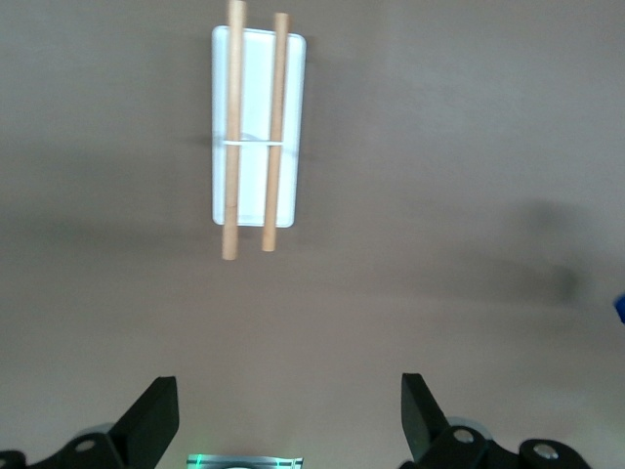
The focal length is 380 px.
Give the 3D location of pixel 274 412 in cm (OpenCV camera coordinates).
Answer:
(-6.6, 28.5, 61.7)

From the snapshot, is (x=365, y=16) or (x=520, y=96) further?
(x=520, y=96)

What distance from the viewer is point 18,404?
55.3 centimetres

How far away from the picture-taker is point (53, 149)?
0.456 meters

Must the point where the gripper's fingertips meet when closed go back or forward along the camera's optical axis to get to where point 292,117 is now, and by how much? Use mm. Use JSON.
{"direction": "forward", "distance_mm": 305}

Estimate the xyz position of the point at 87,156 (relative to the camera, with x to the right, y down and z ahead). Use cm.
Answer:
(-28.2, -10.1, 46.4)

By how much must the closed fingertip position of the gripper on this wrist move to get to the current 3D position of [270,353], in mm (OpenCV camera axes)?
(-60, 114, 417)

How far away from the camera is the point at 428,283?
57.9 cm

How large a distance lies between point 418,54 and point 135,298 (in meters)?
0.500

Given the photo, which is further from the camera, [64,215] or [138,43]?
[64,215]

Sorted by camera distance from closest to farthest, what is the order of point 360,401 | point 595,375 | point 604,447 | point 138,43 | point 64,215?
point 138,43 < point 64,215 < point 360,401 < point 595,375 < point 604,447

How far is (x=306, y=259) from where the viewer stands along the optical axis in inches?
21.34

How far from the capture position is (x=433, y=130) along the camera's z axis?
20.01 inches

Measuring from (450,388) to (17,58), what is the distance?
2.512ft

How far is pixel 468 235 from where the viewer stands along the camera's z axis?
56.3 centimetres

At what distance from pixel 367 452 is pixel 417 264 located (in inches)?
14.28

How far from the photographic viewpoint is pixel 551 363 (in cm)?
66.0

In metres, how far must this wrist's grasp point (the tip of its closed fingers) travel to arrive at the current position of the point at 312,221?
0.372

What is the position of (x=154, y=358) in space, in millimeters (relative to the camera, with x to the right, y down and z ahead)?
(-239, 177, 559)

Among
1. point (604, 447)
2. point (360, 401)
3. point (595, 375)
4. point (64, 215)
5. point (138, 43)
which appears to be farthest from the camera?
point (604, 447)

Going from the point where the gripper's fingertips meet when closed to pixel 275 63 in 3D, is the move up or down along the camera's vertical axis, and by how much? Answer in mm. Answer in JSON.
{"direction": "up", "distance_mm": 232}

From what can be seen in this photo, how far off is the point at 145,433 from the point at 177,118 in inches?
16.45

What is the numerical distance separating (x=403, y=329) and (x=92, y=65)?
1.812 ft

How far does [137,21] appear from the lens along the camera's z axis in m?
0.428

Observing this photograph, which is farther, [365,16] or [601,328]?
[601,328]

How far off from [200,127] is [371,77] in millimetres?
224

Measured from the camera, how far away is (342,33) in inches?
18.05
